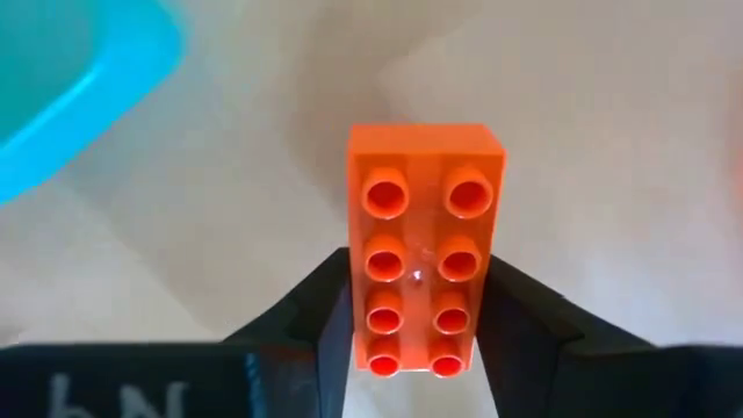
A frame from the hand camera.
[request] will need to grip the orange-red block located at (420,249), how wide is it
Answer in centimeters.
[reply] 3.1 cm, roughly.
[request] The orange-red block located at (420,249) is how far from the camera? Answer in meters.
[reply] That's 0.082 m.
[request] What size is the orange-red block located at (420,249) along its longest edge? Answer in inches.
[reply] Best guess, 2.5 in.
